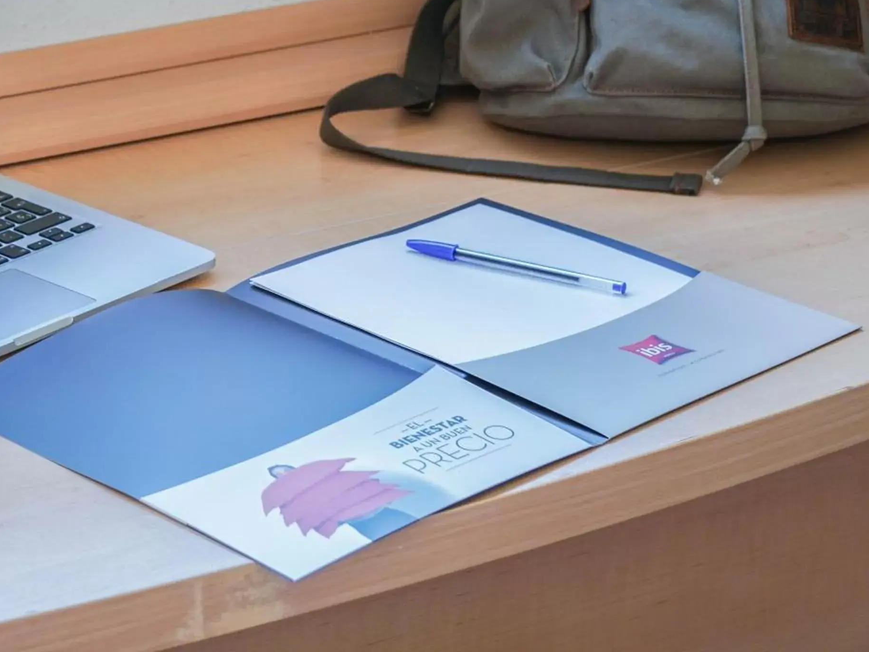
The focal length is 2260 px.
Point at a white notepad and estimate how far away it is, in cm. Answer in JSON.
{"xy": [471, 290], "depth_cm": 110.7}
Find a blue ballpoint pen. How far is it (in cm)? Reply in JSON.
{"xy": [518, 265], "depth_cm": 112.0}
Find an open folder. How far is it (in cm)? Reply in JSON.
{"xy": [374, 380], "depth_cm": 102.6}
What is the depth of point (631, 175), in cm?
124.7
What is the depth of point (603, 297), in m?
1.092
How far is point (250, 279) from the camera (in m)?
1.130
